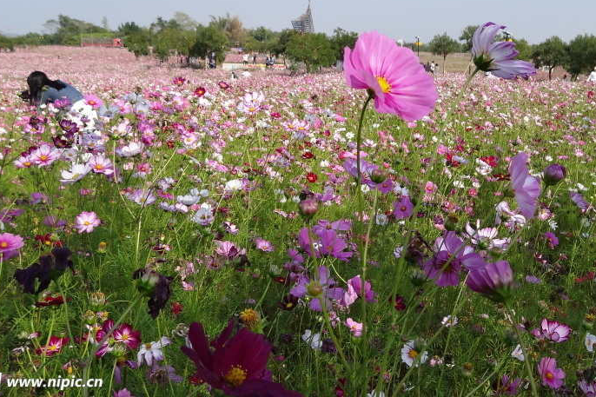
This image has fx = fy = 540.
From the camera's viewpoint, the closer of the surface at (x=488, y=40) and the surface at (x=500, y=287) is the surface at (x=500, y=287).
The magenta cosmos flower at (x=235, y=361) appears at a camera distance of 312 millimetres.
Looking through the camera, the surface at (x=449, y=270) is about 414 millimetres away.
Measured point to point, the magenta cosmos flower at (x=235, y=361) and the surface at (x=449, y=270) are 176 millimetres apart.
The estimated distance from the surface at (x=500, y=287) to the surface at (x=488, y=40) is 184 millimetres.
